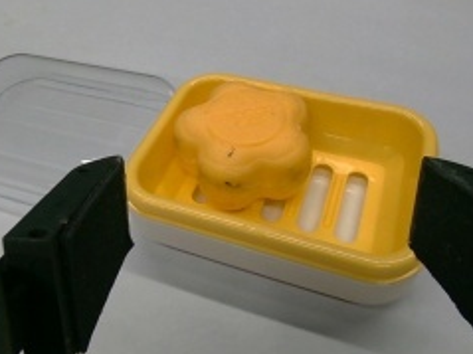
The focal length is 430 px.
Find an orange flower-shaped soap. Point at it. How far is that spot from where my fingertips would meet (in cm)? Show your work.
Where the fingertips would meet: at (266, 192), depth ≈ 11.2 cm
Orange flower-shaped soap: at (240, 143), depth ≈ 18.1 cm
Forward = object depth − fingertip depth = 18.1 − 11.2 = 6.9 cm
Right of the fingertips ≈ -0.6 cm
Down from the fingertips ≈ -1.7 cm
Total distance = √(forward² + right² + down²) = √(6.9² + (-0.6)² + (-1.7)²) = 7.1 cm
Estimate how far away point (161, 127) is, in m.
0.20
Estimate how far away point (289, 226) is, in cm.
19.7
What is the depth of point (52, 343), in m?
0.07
